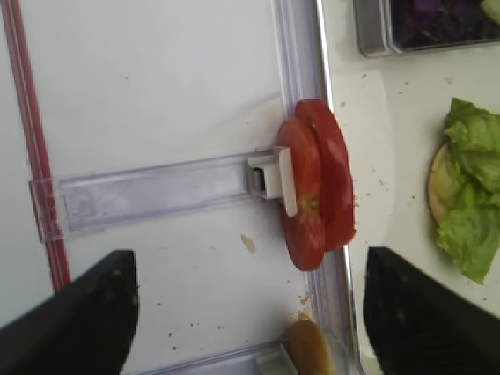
Horizontal alignment with the red tomato slice at (313, 112) requires moving which way, left or right? Reply in plain English.
Answer:
Horizontally, the red tomato slice at (313, 112) is offset from the gripper to the right.
Does reaching the tray at (390, 102) mean moving the hand left or right? Reply in plain English.
Answer:
With the gripper as reference, the tray at (390, 102) sits to the right.
left or right of the jaws: the red strip
Reply in plain English.
Answer:
To grasp the red strip, the jaws have to slide left.
Teleop check: in the wrist view, should I jog up or down to line up with the tray at (390, 102), and how far (cm)? Reply in plain English.
Answer:
In the wrist view, the vertical jog that puts the tool tip in line with the tray at (390, 102) is 0.9 cm up.
How far past the fingertips, in the pointing direction, is the red tomato slice at (313, 112) (cm)? Reply in plain English.
Answer:
Ignoring sideways offset, the red tomato slice at (313, 112) is ahead of the fingertips along the approach axis by 14.2 cm.
